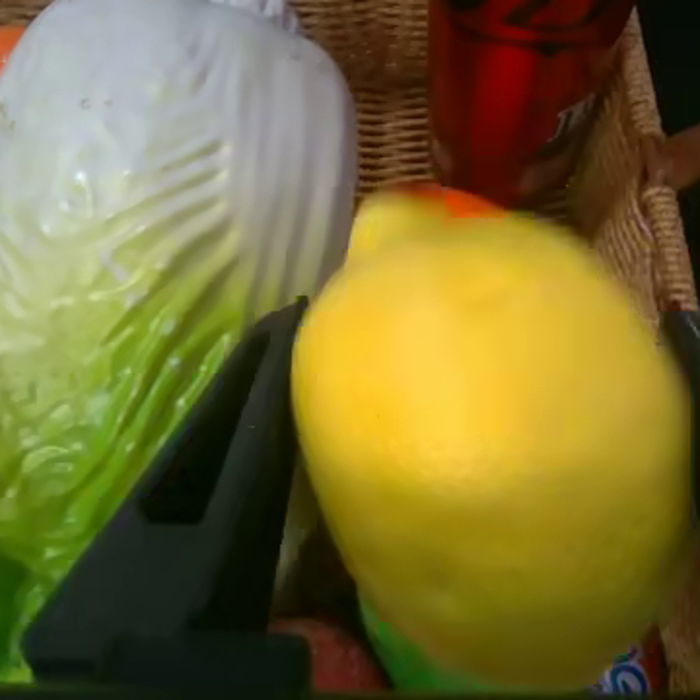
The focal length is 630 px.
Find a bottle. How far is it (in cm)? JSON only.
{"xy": [522, 51], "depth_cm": 17.3}
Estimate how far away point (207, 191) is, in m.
0.135
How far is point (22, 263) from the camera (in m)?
0.128
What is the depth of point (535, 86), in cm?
18.6
